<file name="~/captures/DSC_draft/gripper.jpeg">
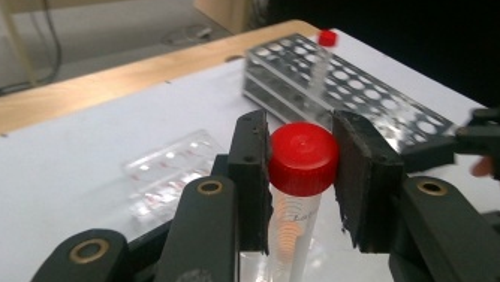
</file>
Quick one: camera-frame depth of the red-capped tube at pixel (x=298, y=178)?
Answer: 9.4 centimetres
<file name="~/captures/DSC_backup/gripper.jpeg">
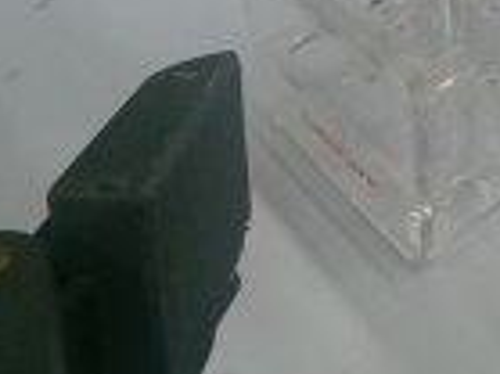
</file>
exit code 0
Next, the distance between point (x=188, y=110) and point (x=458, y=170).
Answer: 12.8 centimetres
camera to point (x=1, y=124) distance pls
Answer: 28.6 centimetres
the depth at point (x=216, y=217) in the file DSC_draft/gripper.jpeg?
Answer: 6.4 centimetres
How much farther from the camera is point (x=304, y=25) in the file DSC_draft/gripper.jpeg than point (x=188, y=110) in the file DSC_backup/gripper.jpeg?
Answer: 63.4 centimetres
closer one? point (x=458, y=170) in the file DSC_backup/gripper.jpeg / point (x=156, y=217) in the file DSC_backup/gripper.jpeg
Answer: Point (x=156, y=217) in the file DSC_backup/gripper.jpeg
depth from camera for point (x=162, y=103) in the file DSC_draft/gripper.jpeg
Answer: 43.2 centimetres
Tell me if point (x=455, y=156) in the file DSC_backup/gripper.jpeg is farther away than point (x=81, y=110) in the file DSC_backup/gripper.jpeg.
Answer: No
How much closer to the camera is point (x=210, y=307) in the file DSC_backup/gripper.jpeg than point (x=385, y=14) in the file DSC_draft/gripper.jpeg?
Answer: 104.8 centimetres
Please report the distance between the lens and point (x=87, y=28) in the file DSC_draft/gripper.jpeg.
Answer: 200.6 centimetres
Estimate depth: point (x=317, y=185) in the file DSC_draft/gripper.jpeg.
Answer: 9.6 centimetres
